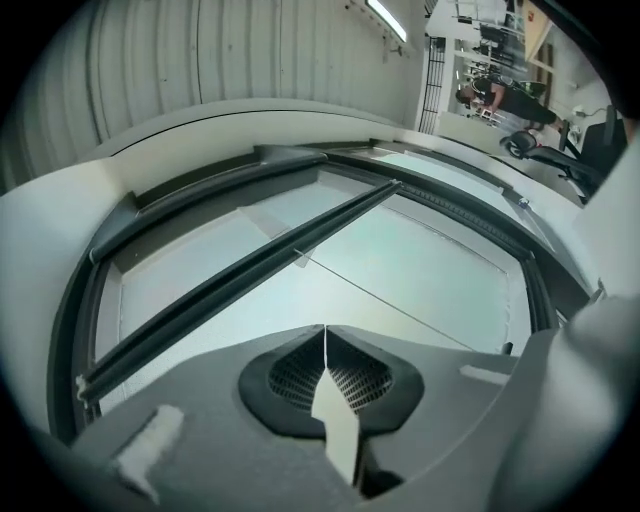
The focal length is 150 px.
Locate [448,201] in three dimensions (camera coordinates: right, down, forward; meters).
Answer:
(0.353, -0.140, 0.335)

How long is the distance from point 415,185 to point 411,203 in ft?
0.197

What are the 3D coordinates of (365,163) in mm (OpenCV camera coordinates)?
(153, -307, 469)

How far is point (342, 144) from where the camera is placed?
4.958 ft

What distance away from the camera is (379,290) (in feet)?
0.777

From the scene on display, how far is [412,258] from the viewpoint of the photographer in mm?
293

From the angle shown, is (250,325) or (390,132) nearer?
(250,325)

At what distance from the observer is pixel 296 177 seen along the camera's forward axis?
49.3 cm

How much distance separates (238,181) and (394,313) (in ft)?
1.512

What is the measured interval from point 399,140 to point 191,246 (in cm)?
326.2

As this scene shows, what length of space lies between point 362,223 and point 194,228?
44.8cm

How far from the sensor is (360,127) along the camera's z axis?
155.9cm

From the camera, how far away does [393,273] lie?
26.3 centimetres

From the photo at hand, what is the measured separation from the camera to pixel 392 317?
202 mm

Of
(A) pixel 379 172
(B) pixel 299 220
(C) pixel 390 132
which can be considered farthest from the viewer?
(C) pixel 390 132

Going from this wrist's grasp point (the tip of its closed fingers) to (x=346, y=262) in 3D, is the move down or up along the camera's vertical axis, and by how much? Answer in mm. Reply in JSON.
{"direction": "up", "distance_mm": 33}

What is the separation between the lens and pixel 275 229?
0.344m

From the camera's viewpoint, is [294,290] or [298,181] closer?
[294,290]

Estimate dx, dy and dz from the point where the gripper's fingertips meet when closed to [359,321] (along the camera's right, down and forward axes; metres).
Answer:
(0.046, 0.046, 0.089)

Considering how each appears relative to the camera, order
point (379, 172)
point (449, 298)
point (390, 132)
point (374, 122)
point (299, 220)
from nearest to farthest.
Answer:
1. point (449, 298)
2. point (299, 220)
3. point (379, 172)
4. point (374, 122)
5. point (390, 132)

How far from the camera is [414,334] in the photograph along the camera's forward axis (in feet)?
0.594

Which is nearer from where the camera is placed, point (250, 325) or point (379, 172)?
point (250, 325)

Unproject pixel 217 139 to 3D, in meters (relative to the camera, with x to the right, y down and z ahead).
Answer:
(-0.653, -0.708, 0.706)

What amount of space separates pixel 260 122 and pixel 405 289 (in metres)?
1.286

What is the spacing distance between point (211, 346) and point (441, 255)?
1.554 feet

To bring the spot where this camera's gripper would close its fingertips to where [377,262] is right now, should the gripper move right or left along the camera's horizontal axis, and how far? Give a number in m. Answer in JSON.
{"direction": "right", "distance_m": 0.101}

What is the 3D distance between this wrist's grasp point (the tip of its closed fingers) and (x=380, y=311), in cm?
13.4
